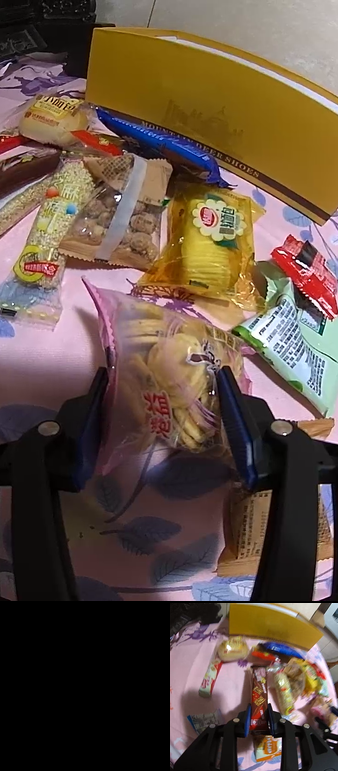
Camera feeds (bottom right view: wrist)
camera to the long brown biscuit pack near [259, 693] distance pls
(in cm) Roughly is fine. 12 centimeters
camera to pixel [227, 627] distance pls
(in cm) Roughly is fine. 23 centimeters
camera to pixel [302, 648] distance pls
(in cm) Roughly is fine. 25 centimeters
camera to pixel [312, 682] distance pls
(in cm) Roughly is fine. 16 centimeters
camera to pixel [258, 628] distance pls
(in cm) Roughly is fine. 18 centimeters
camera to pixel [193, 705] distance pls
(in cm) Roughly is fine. 13 centimeters
